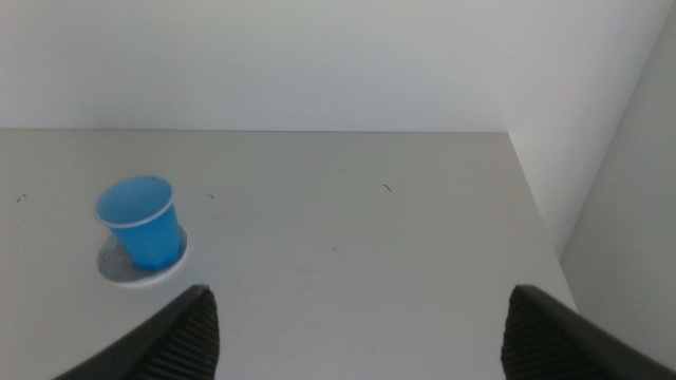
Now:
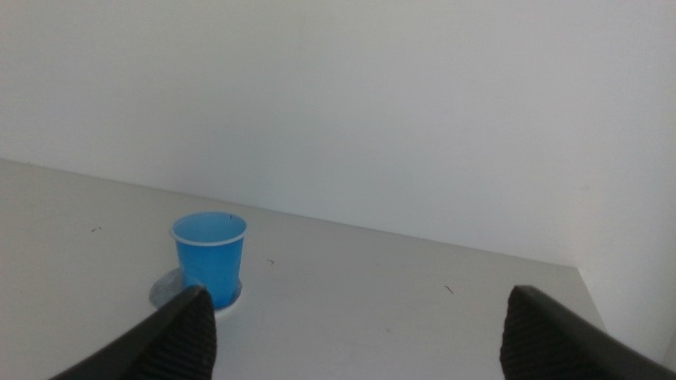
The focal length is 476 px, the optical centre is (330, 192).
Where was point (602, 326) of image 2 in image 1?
[529, 195]
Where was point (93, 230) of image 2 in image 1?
[18, 200]
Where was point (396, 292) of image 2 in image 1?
[338, 204]
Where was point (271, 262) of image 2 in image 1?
[212, 196]
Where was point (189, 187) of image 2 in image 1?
[105, 121]
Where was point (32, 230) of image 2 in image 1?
out of view
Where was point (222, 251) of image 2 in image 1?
[155, 224]
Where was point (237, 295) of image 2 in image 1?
[184, 246]
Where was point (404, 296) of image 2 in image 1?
[345, 206]
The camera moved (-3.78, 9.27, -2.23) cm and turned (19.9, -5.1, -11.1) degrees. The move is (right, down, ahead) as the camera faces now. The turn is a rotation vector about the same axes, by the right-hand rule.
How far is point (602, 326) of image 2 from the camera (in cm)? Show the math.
Match in image 1: (529, 195)
Lens distortion: small
Corrected for the turn = (529, 195) rotated by (-19.9, 5.1, 11.1) degrees = (578, 420)
Disparity in y = 420 - 326 = 94 px
Pixels from centre = 420 - 192 = 228 px
Depth = (focal length * move down - pixels from centre * move ahead) / disparity = (476 * 9.27 - 228 * (-2.23)) / 94 = (4412.52 - (-508.44)) / 94 = 4920.96 / 94 = 52.4 cm
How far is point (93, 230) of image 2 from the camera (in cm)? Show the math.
Match in image 1: (18, 200)
Lens distortion: small
Corrected for the turn = (18, 200) rotated by (-19.9, 5.1, 11.1) degrees = (51, 309)
Disparity in y = 309 - 230 = 79 px
Pixels from centre = 309 - 192 = 117 px
Depth = (focal length * move down - pixels from centre * move ahead) / disparity = (476 * 9.27 - 117 * (-2.23)) / 79 = (4412.52 - (-260.91)) / 79 = 4673.43 / 79 = 59.2 cm
